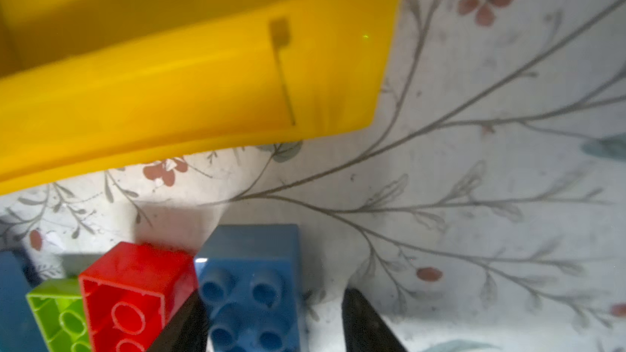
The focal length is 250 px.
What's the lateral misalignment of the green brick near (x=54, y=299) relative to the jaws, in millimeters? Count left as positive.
+102

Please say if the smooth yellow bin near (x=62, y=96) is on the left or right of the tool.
left

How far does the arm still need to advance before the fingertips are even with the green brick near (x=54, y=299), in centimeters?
1.2

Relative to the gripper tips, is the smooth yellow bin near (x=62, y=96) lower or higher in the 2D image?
higher

